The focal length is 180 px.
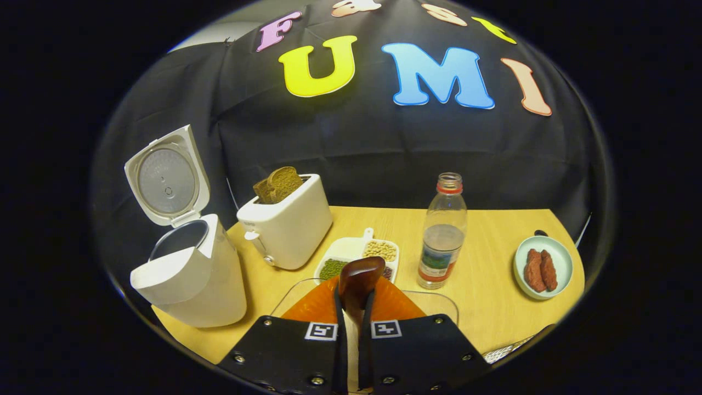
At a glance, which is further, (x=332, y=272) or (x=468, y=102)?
(x=468, y=102)

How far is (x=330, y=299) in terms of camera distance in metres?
0.10

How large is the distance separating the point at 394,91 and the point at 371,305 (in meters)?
0.60

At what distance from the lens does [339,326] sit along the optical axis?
7.0 centimetres

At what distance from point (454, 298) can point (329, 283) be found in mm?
250

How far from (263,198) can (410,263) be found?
13.14 inches

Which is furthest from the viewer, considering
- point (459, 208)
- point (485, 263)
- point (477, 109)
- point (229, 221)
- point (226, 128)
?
point (229, 221)

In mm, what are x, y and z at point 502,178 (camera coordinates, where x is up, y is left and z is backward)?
(85, -507, -434)

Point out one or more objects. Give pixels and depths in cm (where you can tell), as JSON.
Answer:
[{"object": "table", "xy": [493, 306]}, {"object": "spoon", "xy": [357, 280], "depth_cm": 9.4}, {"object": "sausage plate", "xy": [559, 258]}]

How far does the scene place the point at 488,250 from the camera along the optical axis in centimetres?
29.3

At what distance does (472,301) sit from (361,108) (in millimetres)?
639

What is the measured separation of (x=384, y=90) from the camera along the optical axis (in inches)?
17.92

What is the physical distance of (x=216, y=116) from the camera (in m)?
0.55

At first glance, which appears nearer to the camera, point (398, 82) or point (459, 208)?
point (459, 208)

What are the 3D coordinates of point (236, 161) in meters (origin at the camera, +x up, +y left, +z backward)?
(0.199, 0.530, -0.662)

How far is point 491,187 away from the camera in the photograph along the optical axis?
465 millimetres

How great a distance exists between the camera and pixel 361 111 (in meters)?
0.51

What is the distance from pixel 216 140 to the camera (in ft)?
2.00
